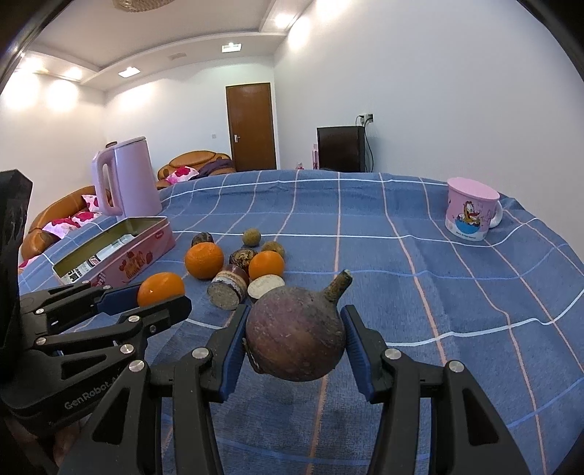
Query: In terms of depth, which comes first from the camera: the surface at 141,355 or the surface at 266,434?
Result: the surface at 141,355
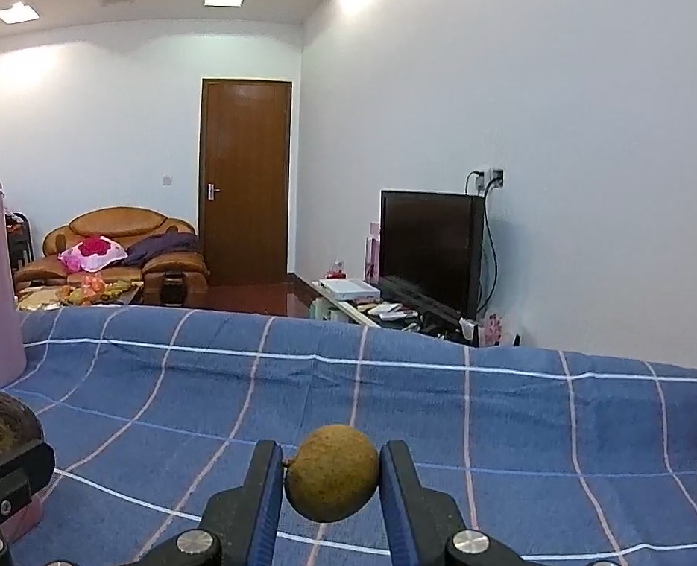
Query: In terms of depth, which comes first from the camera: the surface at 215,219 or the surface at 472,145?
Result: the surface at 472,145
